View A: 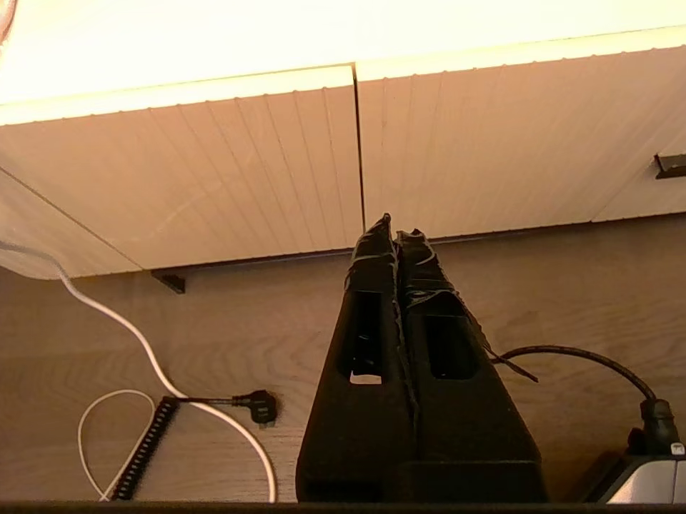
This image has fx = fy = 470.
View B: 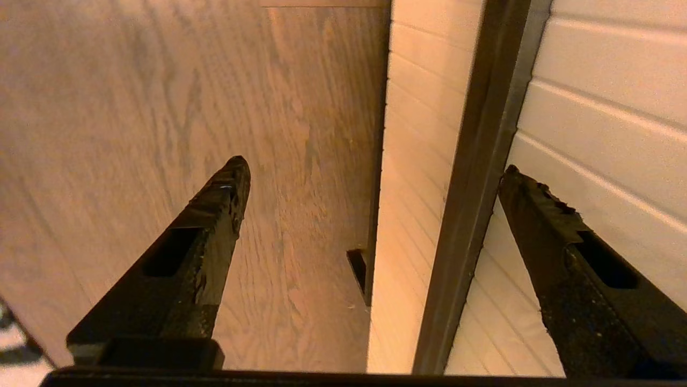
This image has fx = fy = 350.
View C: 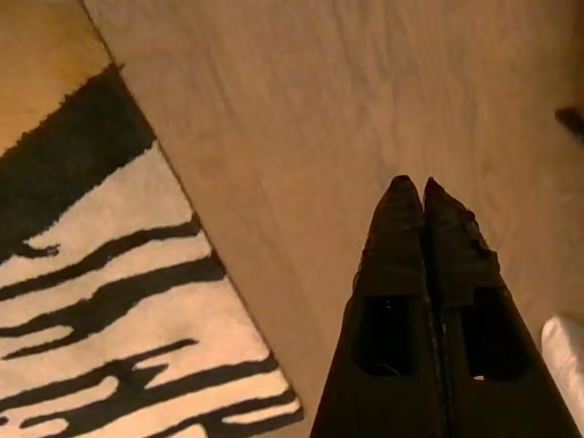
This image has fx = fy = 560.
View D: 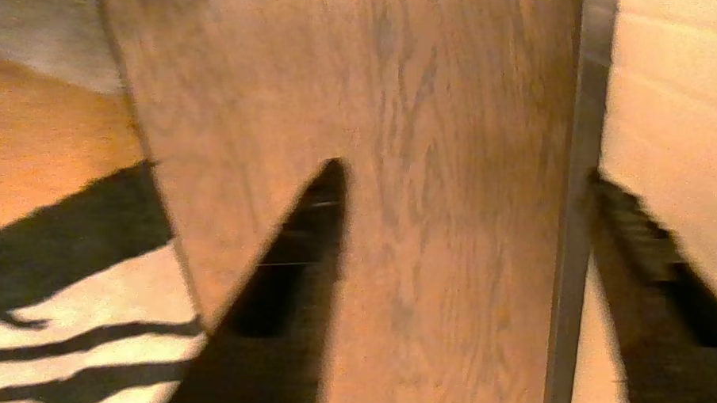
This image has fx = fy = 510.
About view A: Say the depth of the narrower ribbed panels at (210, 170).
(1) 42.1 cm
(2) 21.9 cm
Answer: 1
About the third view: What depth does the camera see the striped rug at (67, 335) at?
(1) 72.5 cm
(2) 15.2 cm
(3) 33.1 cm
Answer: 1
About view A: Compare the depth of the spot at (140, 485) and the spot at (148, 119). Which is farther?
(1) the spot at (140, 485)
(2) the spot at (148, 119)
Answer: 1
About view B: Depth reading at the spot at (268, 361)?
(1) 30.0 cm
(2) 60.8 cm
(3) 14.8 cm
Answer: 2
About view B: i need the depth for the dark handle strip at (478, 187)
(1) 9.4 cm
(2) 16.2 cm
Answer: 2
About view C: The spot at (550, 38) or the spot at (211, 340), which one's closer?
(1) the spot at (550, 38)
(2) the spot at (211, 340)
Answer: 1
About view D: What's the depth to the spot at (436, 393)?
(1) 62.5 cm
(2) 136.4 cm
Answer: 1
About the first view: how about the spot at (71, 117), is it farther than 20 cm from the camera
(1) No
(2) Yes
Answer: 2
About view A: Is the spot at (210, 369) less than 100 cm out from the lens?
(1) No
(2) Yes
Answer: 2
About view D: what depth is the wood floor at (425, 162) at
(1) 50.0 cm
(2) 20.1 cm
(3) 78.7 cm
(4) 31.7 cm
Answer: 1
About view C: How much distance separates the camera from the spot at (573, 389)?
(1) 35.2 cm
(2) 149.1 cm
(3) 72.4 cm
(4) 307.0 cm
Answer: 3
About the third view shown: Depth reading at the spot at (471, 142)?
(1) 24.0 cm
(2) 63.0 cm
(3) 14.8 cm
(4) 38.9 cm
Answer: 2
